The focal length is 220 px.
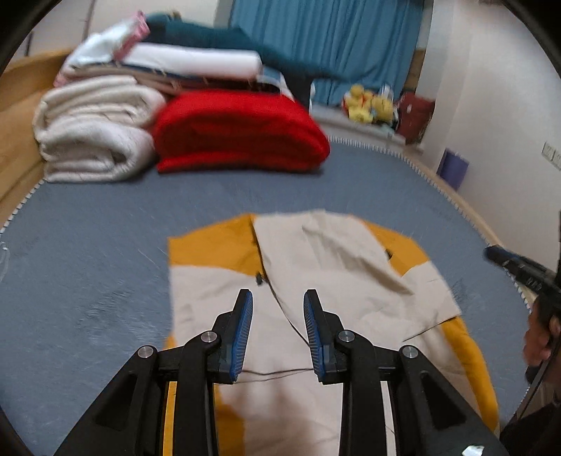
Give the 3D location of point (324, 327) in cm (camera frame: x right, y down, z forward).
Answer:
(1.9, 3.7, 8.3)

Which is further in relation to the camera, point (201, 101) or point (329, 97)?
point (329, 97)

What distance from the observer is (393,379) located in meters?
0.060

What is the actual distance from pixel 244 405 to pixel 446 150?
1.615 metres

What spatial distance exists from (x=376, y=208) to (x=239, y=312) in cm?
66.0

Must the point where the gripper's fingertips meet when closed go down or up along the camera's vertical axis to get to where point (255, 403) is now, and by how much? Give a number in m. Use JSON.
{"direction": "down", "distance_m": 0.151}

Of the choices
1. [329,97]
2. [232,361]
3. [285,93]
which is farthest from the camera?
[329,97]

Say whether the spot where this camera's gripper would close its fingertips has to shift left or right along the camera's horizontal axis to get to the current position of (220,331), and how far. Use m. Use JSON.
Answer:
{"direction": "left", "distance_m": 0.023}

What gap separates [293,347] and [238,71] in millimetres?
747

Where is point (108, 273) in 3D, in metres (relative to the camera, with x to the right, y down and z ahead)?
(-0.320, 0.067, 0.310)

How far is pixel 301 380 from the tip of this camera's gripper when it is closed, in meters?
0.173

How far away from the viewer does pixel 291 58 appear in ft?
2.047

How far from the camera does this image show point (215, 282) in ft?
1.028

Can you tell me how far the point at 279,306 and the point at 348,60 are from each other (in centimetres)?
202.3

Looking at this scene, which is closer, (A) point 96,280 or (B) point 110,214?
(A) point 96,280

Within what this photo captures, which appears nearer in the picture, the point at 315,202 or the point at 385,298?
the point at 385,298

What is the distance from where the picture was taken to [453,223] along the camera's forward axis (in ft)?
2.339

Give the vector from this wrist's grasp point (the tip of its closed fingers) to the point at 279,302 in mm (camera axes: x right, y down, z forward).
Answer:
(1, 63, 185)

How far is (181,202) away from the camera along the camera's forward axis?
1.655 feet

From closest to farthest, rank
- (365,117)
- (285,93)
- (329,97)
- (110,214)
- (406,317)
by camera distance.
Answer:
1. (406,317)
2. (110,214)
3. (285,93)
4. (365,117)
5. (329,97)

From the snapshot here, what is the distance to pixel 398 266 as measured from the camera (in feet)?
1.377

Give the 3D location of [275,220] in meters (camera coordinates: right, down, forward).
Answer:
(-0.008, -0.034, 0.425)

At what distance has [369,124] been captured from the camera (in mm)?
1162

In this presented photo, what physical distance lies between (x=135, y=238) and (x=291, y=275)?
0.333 metres

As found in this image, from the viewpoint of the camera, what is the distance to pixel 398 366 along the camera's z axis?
0.198 ft

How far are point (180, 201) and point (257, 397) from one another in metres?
0.474

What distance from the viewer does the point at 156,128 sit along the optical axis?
529 mm
